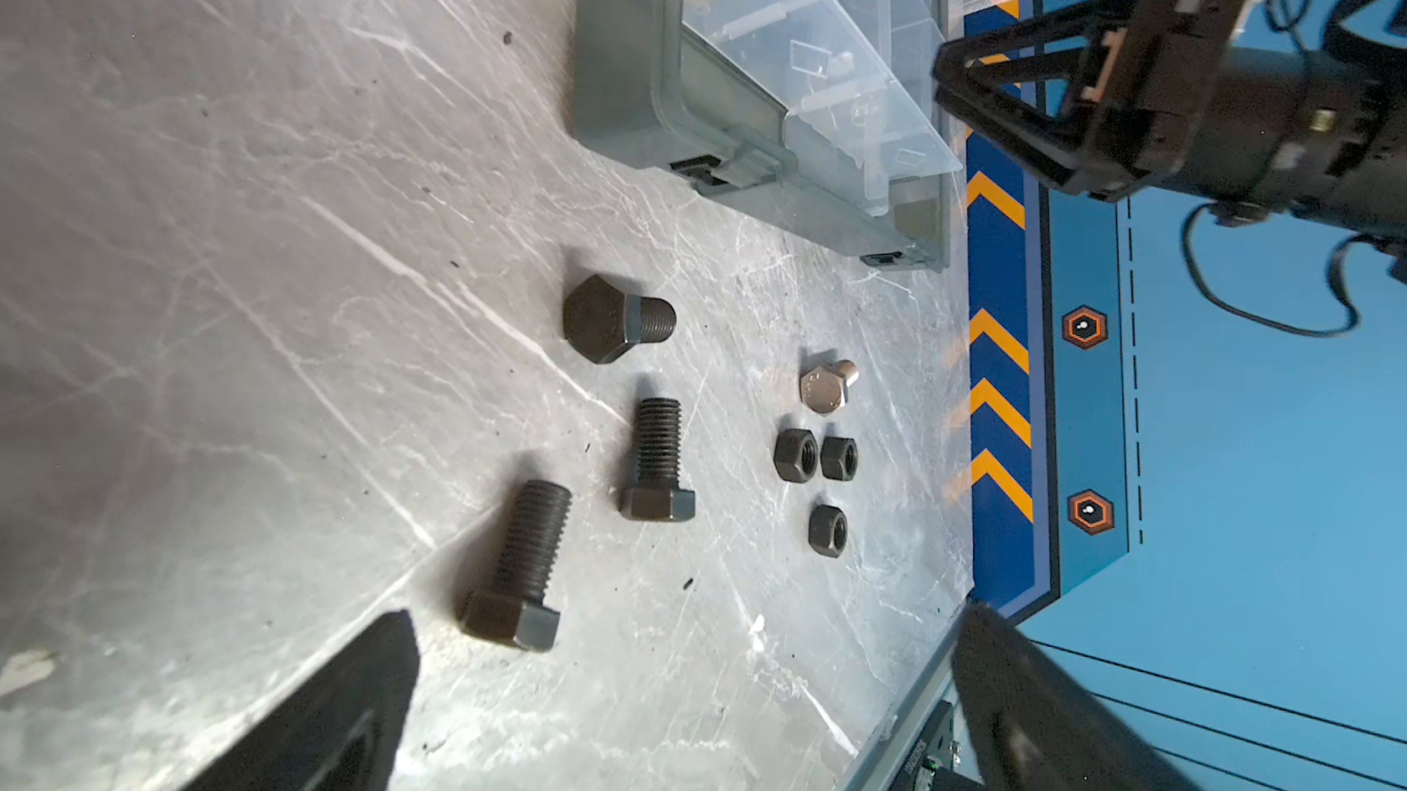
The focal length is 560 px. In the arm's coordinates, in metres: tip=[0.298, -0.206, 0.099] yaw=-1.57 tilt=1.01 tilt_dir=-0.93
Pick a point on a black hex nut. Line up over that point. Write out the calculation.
Black hex nut: at (795, 454)
Where the gripper would land: (417, 546)
Error right in the image ≈ 0.191 m
Error up in the image ≈ 0.000 m
Image right, in the arm's axes = (cos(yaw), sin(yaw)) = (cos(-1.57), sin(-1.57)) = (0.001, -1.000)
Image up, in the arm's axes = (-sin(yaw), cos(yaw)) = (1.000, 0.001)
Move = error right × image right + error up × image up = 0.191 × (0.001, -1.000) + 0.000 × (1.000, 0.001) = (0.000, -0.191) m
New position = tip + move = (0.298, -0.206) + (0.000, -0.191) = (0.298, -0.397) m
Distance to move = √(0.000² + (-0.191)²) = 0.191 m
Lined up already (within 0.02 m)? 0.191 ≥ 0.02, so no
